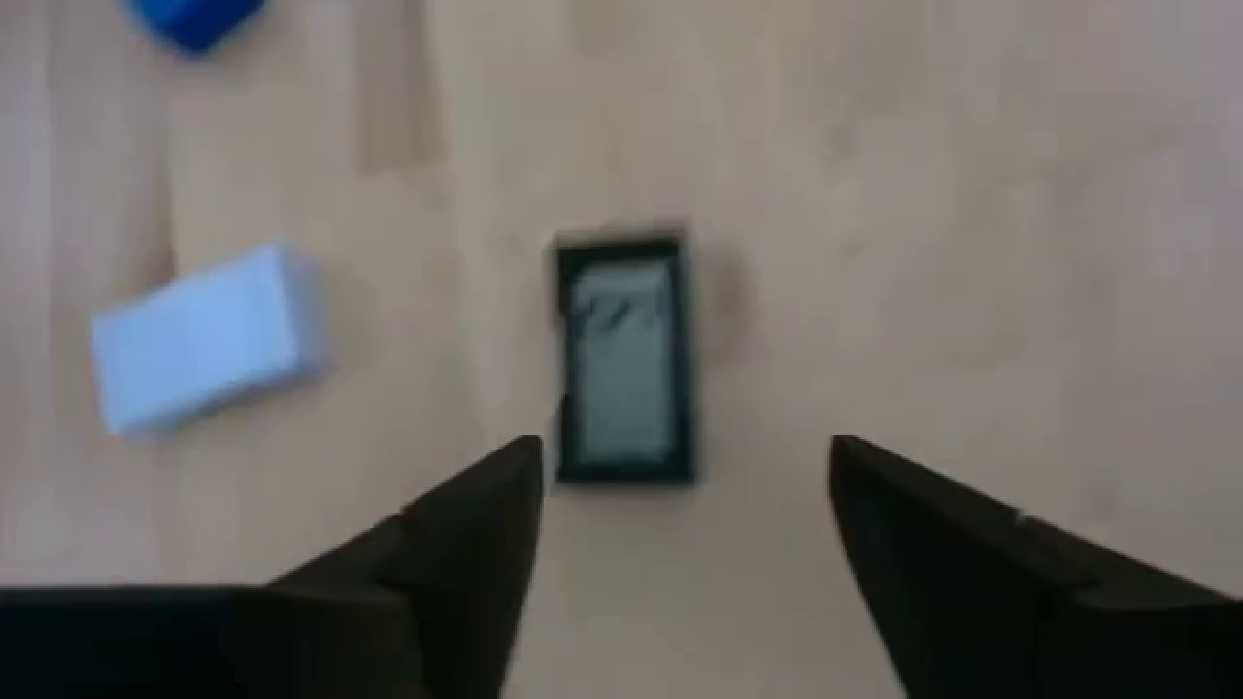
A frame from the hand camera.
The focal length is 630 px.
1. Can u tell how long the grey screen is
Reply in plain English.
Physically, the grey screen is about 60 mm in length.
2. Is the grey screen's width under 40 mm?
Yes
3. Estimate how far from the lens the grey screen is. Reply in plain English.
The photo places the grey screen at a depth of 148 mm.
